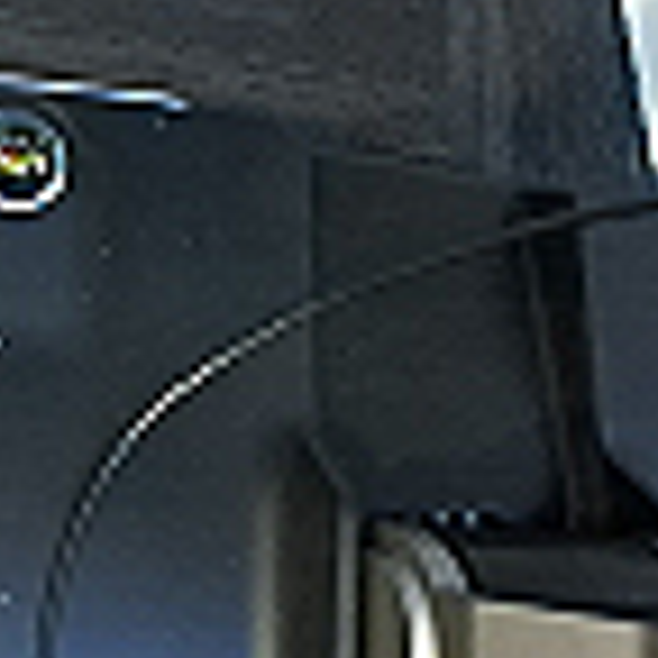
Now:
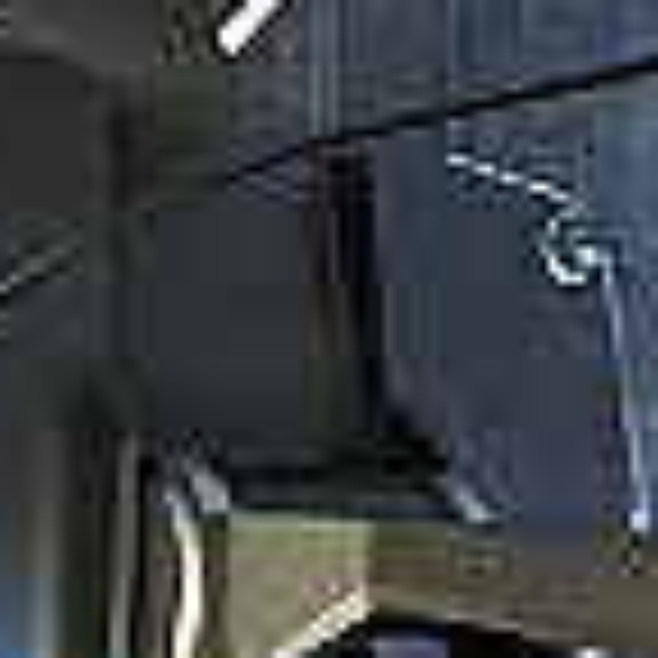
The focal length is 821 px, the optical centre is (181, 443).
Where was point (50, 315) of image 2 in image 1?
[260, 377]
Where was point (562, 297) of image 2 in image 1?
out of view
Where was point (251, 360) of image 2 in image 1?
[453, 412]
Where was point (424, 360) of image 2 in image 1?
[640, 410]
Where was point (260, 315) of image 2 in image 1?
[461, 364]
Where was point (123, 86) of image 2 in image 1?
[298, 124]
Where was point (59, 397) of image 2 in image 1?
[271, 460]
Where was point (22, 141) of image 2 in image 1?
[231, 204]
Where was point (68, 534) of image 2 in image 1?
[284, 599]
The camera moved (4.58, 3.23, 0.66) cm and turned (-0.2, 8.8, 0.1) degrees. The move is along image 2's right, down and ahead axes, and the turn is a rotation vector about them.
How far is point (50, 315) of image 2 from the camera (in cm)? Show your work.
Match in image 1: (260, 377)
Lens distortion: small
With the camera's turn undone = (260, 377) rotated by (0.2, -8.8, -0.1) degrees = (133, 374)
Disparity in x = 133 - 50 = 83 px
Pixels from centre = 133 - 181 = -48 px
Depth = (focal length · move right - pixels from centre · move ahead) / disparity = (821 · 4.58 - (-48) · 0.66) / 83 = (3760.18 - (-31.68)) / 83 = 3791.86 / 83 = 45.7 cm
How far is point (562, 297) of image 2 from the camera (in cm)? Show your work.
Match in image 1: out of view, so can't triangulate
Estimated depth ≈ 62.5 cm
